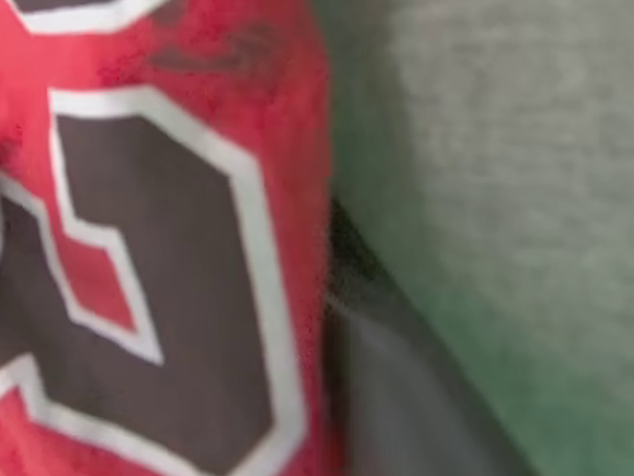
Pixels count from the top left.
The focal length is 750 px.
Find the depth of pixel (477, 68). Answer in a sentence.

The range from the camera to pixel (477, 68) is 2.9 inches.

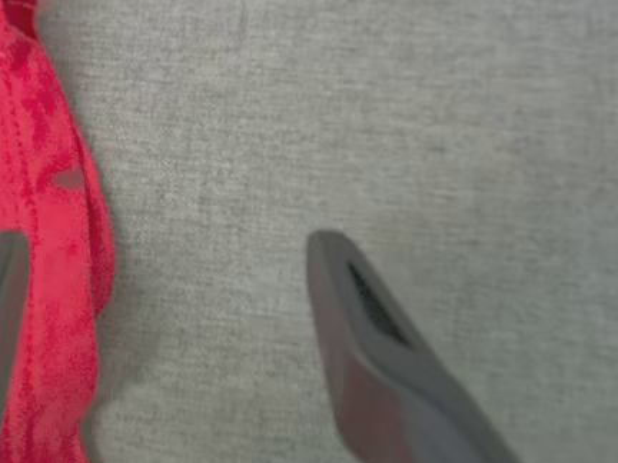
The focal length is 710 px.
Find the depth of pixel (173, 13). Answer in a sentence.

The range from the camera to pixel (173, 13) is 6.4 inches.

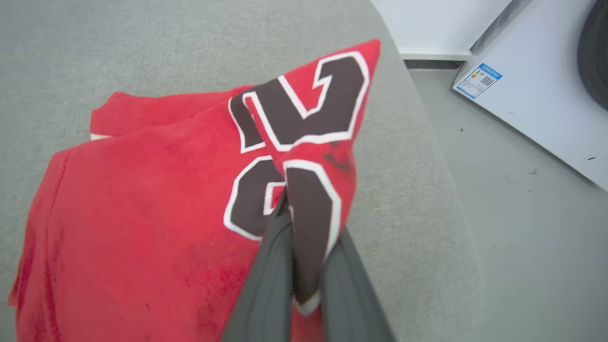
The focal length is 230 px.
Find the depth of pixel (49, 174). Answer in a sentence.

The range from the camera to pixel (49, 174) is 5.8 inches.

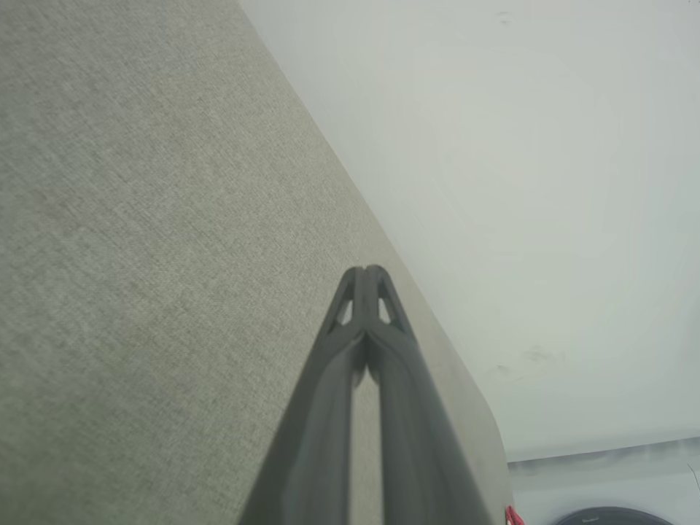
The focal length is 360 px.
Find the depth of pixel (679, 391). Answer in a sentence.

The range from the camera to pixel (679, 391) is 33.1 inches.

